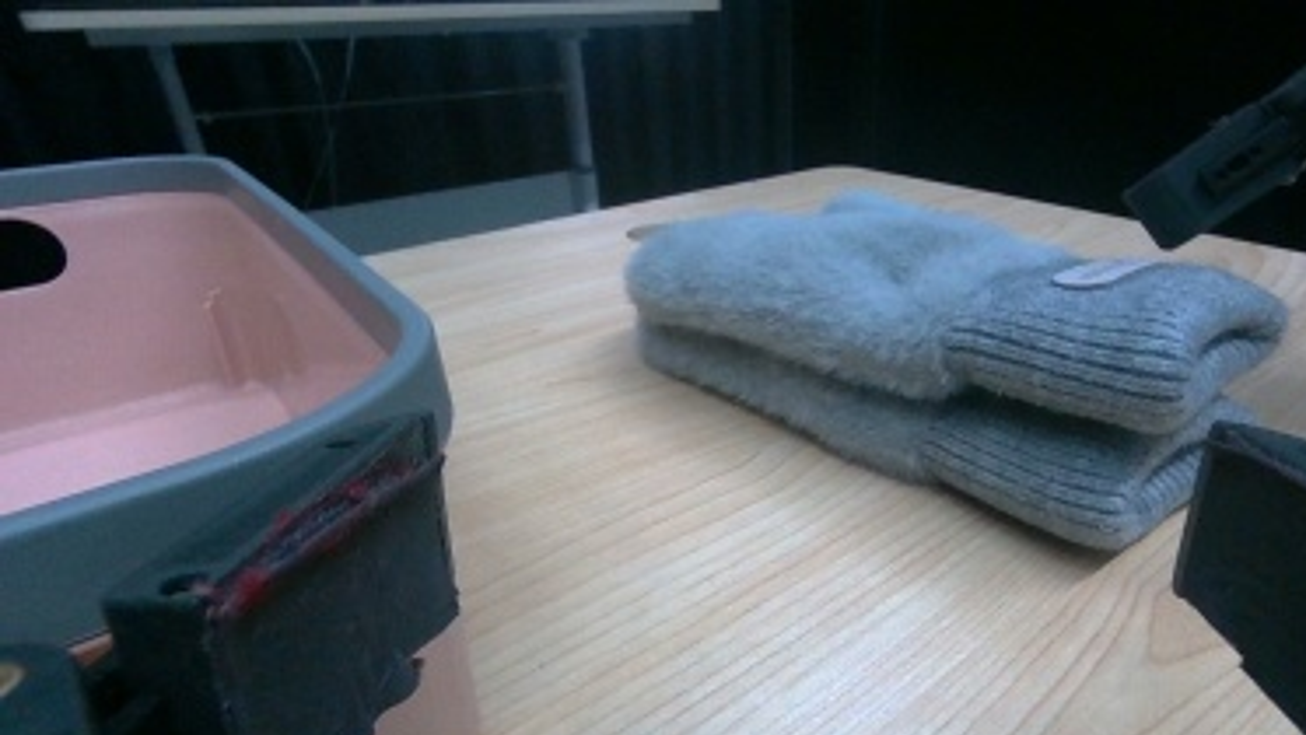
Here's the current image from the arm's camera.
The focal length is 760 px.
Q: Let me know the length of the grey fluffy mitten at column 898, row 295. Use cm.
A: 19.9 centimetres.
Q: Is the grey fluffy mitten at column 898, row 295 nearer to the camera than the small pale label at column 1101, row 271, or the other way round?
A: The small pale label.
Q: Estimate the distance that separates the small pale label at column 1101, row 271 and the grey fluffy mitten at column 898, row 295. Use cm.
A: 5.8 centimetres.
